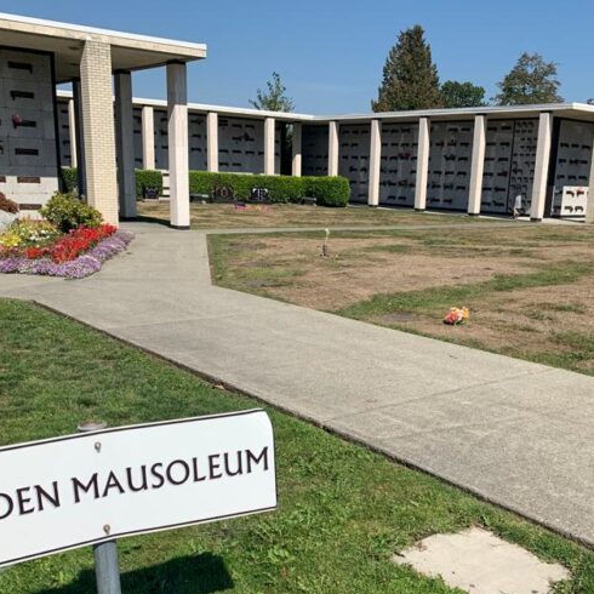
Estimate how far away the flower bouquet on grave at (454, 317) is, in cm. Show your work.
Endpoints: (443, 316), (469, 316)
Physical span ≈ 31.2 cm
Span in the image = 469 − 443 = 26 px
Focal length ≈ 750 px
Distance from the camera = focal length × physical span ÷ span in the image = 750 × 31.2 ÷ 26 = 900.0 cm
